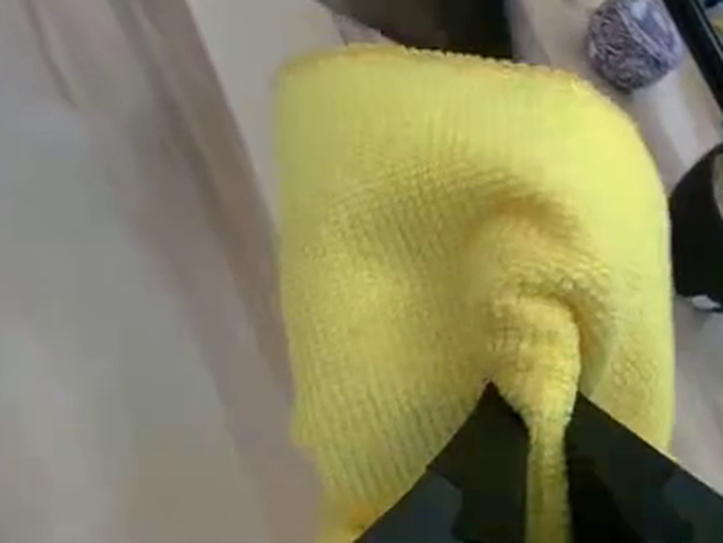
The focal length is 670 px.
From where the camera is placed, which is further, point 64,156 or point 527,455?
point 64,156

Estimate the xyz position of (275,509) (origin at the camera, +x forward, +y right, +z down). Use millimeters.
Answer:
(221, -27, 78)

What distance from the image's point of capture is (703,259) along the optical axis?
33.1cm

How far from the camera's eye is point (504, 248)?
90 mm

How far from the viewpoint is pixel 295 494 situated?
22.5 centimetres

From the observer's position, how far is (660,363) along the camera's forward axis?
0.09 metres

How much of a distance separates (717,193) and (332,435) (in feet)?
0.97

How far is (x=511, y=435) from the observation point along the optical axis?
7.8 cm

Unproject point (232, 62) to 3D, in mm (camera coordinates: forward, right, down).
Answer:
(294, -52, -87)

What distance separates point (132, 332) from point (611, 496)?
0.19 m

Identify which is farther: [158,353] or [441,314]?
[158,353]

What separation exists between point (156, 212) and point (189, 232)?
0.042 feet

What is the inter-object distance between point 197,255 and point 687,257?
0.830ft

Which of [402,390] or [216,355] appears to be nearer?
[402,390]

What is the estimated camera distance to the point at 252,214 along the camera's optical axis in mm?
265

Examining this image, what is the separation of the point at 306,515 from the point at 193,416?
49mm

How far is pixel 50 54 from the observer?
26.1cm

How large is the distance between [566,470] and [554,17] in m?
0.41

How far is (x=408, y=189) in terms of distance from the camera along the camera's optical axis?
0.10m

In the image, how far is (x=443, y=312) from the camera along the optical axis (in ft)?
0.31

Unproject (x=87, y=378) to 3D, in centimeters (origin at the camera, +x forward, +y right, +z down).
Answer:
(21.7, -8.2, 3.3)
